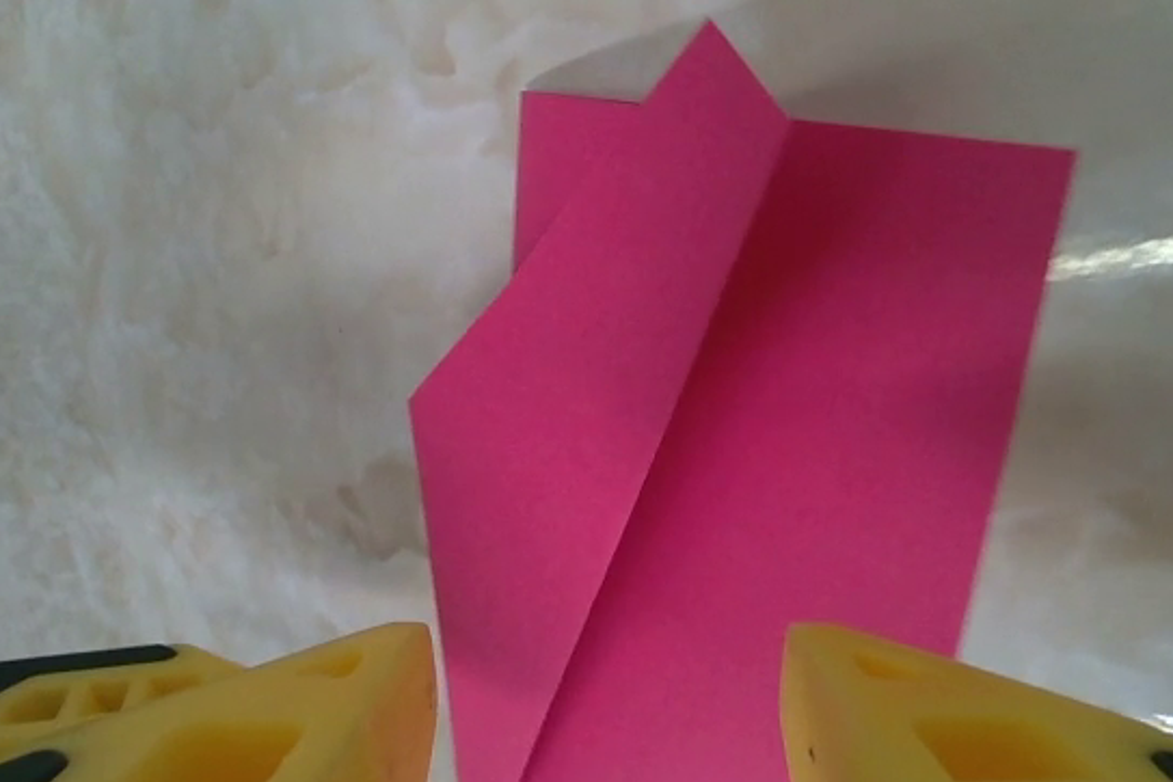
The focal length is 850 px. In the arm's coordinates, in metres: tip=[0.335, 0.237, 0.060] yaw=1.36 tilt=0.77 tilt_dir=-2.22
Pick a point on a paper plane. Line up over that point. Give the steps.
Paper plane: pixel (757, 463)
Where the gripper would land: (821, 533)
Error right in the picture ≈ -0.011 m
Error up in the picture ≈ 0.009 m
Picture right, in the arm's axes = (cos(yaw), sin(yaw)) = (cos(1.36), sin(1.36)) = (0.209, 0.978)
Picture up, in the arm's axes = (-sin(yaw), cos(yaw)) = (-0.978, 0.209)
Move = error right × picture right + error up × picture up = -0.011 × (0.209, 0.978) + 0.009 × (-0.978, 0.209) = (-0.011, -0.009) m
New position = tip + move = (0.335, 0.237) + (-0.011, -0.009) = (0.324, 0.228) m
Length of the move = √((-0.011)² + (-0.009)²) = 0.014 m
Lined up to begin with (within 0.02 m)? 0.014 < 0.02, so yes
